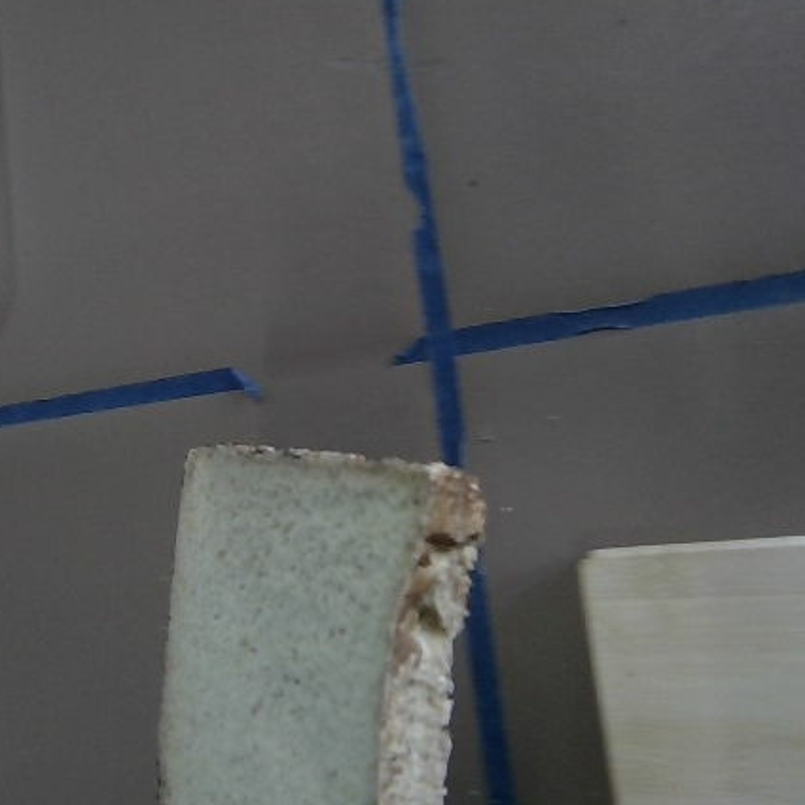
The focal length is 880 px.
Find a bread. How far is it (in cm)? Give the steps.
Position in the image: (319, 590)
Endpoints: (167, 645), (450, 675)
Apparent span = √((450 - 167)² + (675 - 645)²) = 285 px
Actual span ≈ 5.9 cm
Depth = focal length · actual span / apparent span = 880 · 5.9 / 285 = 18.2 cm
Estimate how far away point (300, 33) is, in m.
0.360
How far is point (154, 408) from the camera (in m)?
0.387
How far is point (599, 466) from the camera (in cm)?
30.8
